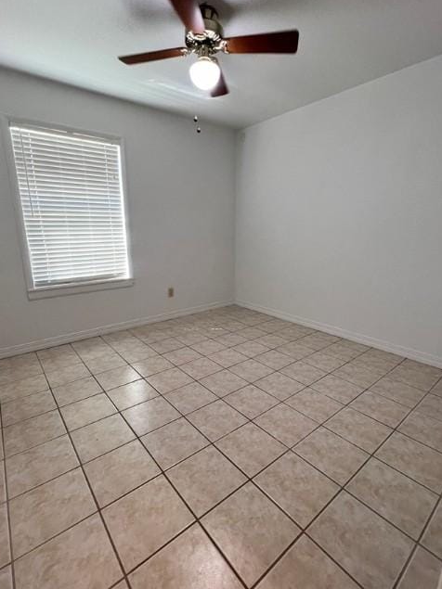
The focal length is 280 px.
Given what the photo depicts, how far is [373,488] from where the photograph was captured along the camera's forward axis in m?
1.39

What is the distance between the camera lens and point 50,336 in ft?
9.76

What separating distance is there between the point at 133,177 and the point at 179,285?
4.68 ft

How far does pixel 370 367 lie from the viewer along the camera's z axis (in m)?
2.52

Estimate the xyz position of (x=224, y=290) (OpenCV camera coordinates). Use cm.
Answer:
(5, -6, 436)

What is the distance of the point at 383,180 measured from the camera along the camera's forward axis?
2635 mm

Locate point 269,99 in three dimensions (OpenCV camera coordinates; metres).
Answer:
(0.51, -2.03, 2.93)

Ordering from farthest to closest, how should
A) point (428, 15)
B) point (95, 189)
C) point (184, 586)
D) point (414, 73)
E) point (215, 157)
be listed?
point (215, 157), point (95, 189), point (414, 73), point (428, 15), point (184, 586)

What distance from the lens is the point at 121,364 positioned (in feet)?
8.56

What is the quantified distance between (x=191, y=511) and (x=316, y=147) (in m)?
3.36

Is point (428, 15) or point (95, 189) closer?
point (428, 15)

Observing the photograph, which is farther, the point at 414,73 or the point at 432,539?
the point at 414,73

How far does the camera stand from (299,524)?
123 centimetres

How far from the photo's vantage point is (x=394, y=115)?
248cm

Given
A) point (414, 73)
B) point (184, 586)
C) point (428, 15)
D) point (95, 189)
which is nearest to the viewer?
point (184, 586)

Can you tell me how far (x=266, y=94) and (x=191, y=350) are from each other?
2664mm

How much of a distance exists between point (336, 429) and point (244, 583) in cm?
100

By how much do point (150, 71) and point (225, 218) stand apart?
6.54ft

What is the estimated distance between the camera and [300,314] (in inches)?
141

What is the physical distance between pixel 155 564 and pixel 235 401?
42.0 inches

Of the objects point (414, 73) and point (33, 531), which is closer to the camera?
point (33, 531)

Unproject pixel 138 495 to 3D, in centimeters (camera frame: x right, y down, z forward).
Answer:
(-39, 95, 136)

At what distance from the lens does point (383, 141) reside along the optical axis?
258 cm
